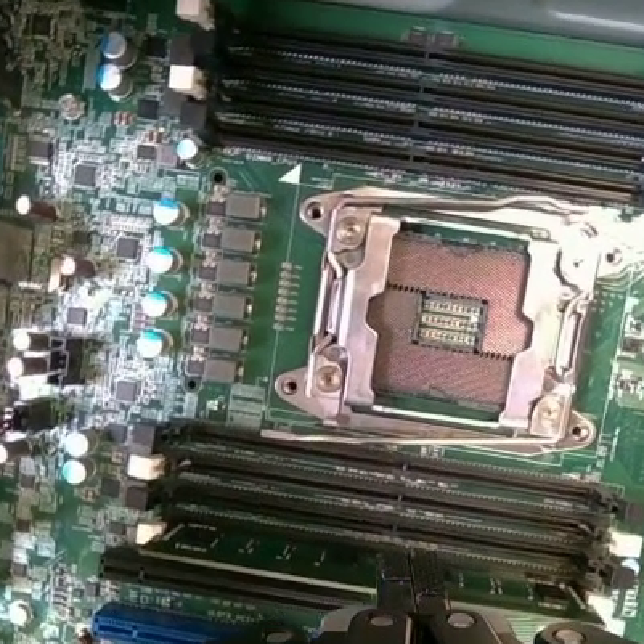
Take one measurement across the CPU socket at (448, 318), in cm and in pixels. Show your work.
Real size: about 8.3 cm
Endpoints: (316, 311), (585, 327)
Apparent size = sqrt((585 - 316)^2 + (327 - 311)^2) = 269 px
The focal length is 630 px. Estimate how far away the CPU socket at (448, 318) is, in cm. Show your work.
Distance = focal length * real size / apparent size = 630 * 8.3 / 269 = 19.4 cm
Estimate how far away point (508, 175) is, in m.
0.19
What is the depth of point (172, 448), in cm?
20.3
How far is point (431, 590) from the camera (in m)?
0.13
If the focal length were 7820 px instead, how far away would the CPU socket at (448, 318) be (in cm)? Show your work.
Distance = focal length * real size / apparent size = 7820 * 8.3 / 269 = 241.3 cm
